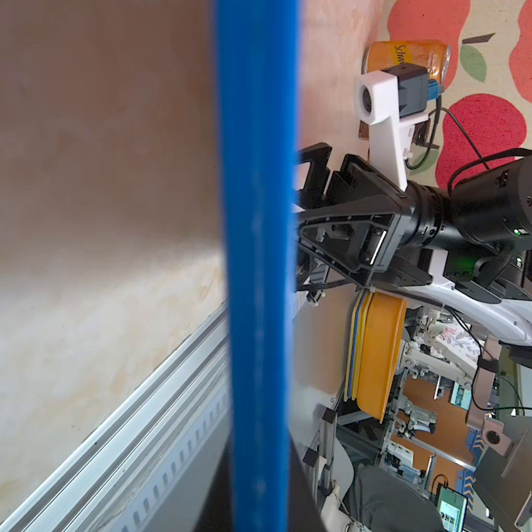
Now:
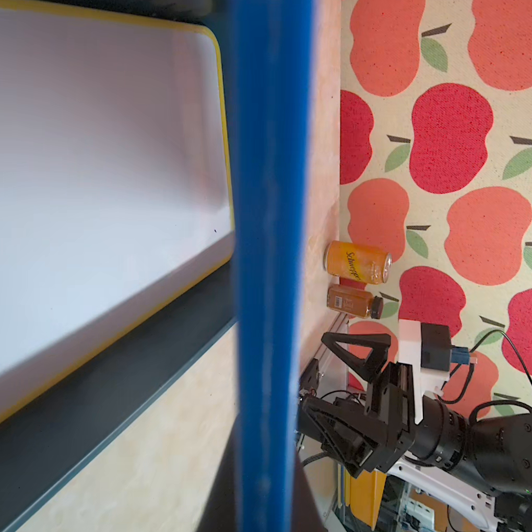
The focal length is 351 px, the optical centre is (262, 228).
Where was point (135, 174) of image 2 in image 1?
out of view
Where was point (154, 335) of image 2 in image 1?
out of view
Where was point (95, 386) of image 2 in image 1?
out of view
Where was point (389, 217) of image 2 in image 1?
[441, 31]
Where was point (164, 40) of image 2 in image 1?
out of view
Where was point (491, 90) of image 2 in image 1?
out of view
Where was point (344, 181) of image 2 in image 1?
out of view
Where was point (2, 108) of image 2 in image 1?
out of view
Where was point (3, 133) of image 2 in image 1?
out of view
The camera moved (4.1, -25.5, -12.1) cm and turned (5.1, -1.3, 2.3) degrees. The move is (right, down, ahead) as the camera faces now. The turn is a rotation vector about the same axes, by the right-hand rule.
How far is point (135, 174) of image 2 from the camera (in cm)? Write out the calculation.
Same point in image 1: out of view, so can't triangulate
Depth ≈ 25.6 cm
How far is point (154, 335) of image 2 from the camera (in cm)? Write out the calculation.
Same point in image 1: out of view, so can't triangulate
Depth ≈ 27.6 cm
